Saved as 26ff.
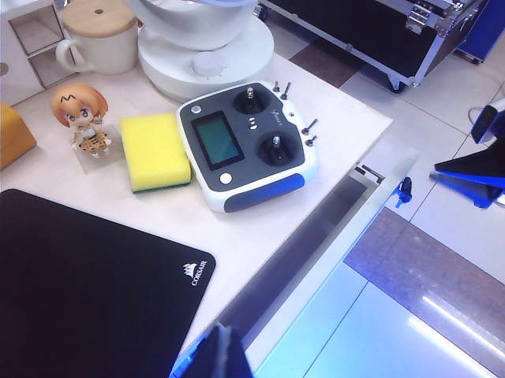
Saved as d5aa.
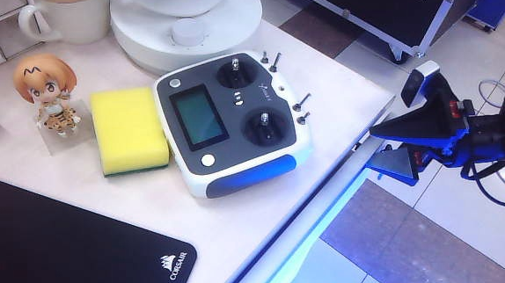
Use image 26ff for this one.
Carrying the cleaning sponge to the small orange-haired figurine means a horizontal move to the left in the frame.
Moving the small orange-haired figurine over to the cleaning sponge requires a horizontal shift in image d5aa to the right.
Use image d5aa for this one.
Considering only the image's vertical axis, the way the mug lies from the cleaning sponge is up.
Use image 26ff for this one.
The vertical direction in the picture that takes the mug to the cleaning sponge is down.
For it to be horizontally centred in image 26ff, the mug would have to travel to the right.
